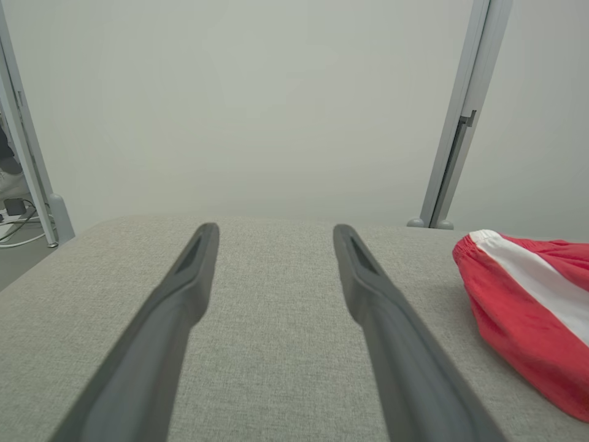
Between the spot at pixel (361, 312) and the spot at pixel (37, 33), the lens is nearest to the spot at pixel (361, 312).
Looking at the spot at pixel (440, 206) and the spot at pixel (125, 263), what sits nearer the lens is the spot at pixel (125, 263).
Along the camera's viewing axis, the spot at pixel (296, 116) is sixty-six centimetres out.
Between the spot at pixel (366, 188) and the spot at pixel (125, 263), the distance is fifty-four centimetres.
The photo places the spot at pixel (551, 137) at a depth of sixty-four centimetres.
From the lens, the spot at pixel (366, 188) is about seventy-two centimetres away.
